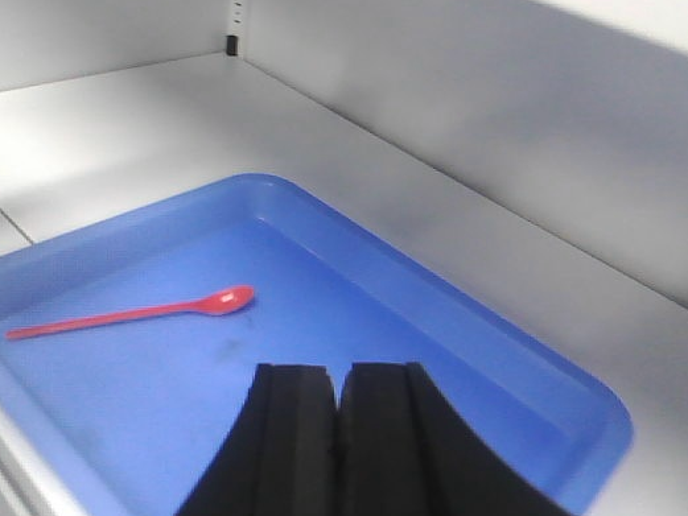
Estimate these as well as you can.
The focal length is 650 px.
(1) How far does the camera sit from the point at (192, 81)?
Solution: 70 cm
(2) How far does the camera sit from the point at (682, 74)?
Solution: 47 cm
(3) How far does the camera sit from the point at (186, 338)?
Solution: 40 cm
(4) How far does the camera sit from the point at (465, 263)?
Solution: 52 cm
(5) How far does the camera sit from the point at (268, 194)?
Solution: 50 cm
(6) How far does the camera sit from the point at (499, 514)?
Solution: 7 cm
